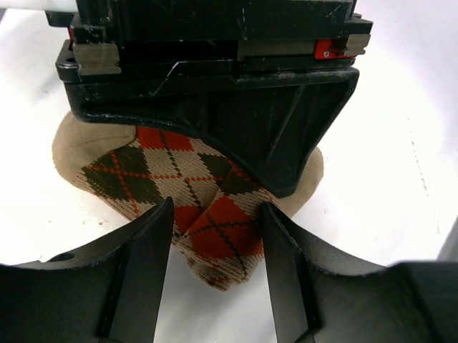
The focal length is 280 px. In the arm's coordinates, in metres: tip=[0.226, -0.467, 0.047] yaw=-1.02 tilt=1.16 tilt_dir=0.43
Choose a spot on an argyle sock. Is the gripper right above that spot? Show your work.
Argyle sock: at (134, 167)
Where the gripper would land: (216, 206)
Error right in the picture ≈ -0.045 m
Error up in the picture ≈ 0.023 m
Picture right, in the arm's axes = (cos(yaw), sin(yaw)) = (cos(-1.02), sin(-1.02)) = (0.523, -0.852)
Picture up, in the arm's axes = (-sin(yaw), cos(yaw)) = (0.852, 0.523)
Move = error right * picture right + error up * picture up = -0.045 * (0.523, -0.852) + 0.023 * (0.852, 0.523) = (-0.004, 0.050) m
New position = tip + move = (0.226, -0.467) + (-0.004, 0.050) = (0.222, -0.417) m
Distance to move = sqrt((-0.004)^2 + 0.050^2) = 0.050 m
Lined up (within 0.02 m)? 0.050 >= 0.02, so no
